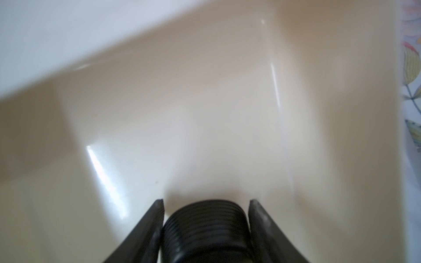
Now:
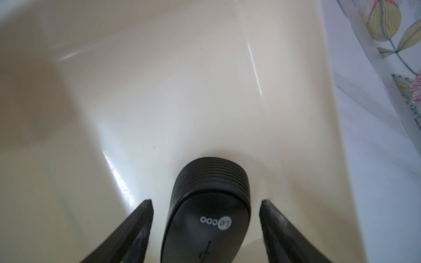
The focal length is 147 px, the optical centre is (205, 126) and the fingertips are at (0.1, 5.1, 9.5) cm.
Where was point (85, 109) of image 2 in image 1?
[82, 142]
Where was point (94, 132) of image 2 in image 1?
[89, 166]
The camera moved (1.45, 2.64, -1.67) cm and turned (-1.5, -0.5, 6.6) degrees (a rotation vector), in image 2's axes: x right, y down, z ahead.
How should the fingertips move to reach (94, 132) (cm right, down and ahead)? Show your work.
Same point in image 1: (89, 166)
Lens distortion: small
With the camera's turn undone = (89, 166) rotated by (1.5, 0.5, -6.6) degrees = (97, 174)
Disparity in y = 174 − 132 = 42 px
Pixels from centre = 174 − 126 = 48 px
Depth = (focal length × move down − pixels from centre × move ahead) ÷ disparity = (147 × 2.64 − 48 × (-1.67)) ÷ 42 = (388.08 − (-80.16)) ÷ 42 = 468.24 ÷ 42 = 11.1 cm
Right of the camera = (x − centre x) × depth ÷ focal length = (94 − 205) × 11.1 ÷ 147 = -8.4 cm
Down from the camera = (y − centre y) × depth ÷ focal length = (132 − 126) × 11.1 ÷ 147 = 0.5 cm
Offset = (right, down, depth) − fingertips = (-8.4, 0.5, 11.1) − (0.1, 5.1, 9.5) = (-8.5, -4.6, 1.6) cm
Between the fingers? no
